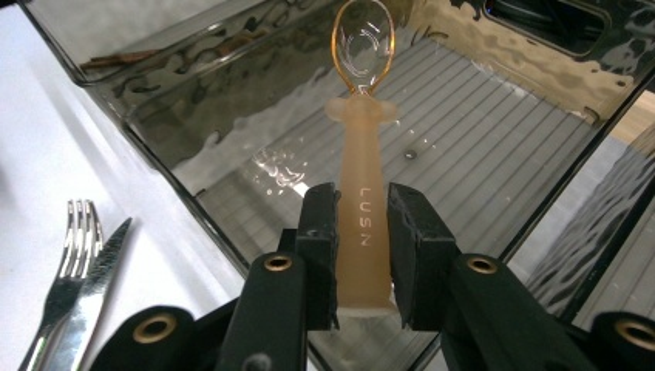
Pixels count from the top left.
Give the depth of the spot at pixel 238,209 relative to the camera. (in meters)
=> Depth: 0.209 m.
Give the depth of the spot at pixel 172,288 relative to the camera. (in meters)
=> Depth: 0.184 m.
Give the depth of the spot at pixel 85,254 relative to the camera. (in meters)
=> Depth: 0.195 m.
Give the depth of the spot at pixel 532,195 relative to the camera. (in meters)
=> Depth: 0.206 m.
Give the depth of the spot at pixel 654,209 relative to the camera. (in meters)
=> Depth: 0.199 m.
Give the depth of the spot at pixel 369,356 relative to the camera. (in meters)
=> Depth: 0.162 m.
